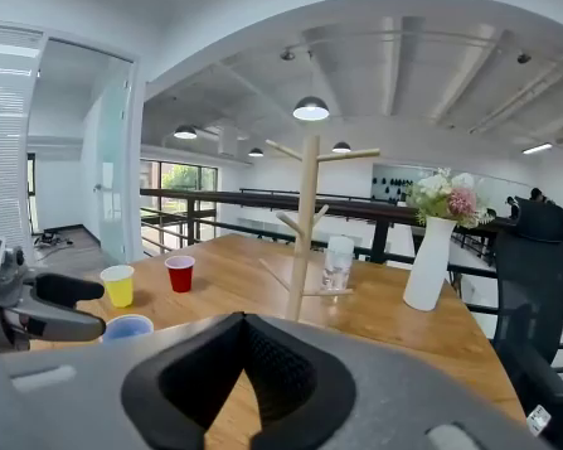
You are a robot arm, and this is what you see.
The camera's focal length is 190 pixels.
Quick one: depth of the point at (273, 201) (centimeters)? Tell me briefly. The point at (273, 201) is at a depth of 107 centimeters.
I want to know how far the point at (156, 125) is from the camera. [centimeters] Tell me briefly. The depth at the point at (156, 125) is 348 centimeters.
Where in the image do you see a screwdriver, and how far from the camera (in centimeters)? I can't spot any screwdriver.
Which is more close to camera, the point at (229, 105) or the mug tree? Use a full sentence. Depth-wise, of the point at (229, 105) and the mug tree, the nearer is the mug tree.
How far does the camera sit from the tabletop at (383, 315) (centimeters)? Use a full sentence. The camera sees the tabletop at (383, 315) at a depth of 41 centimeters.
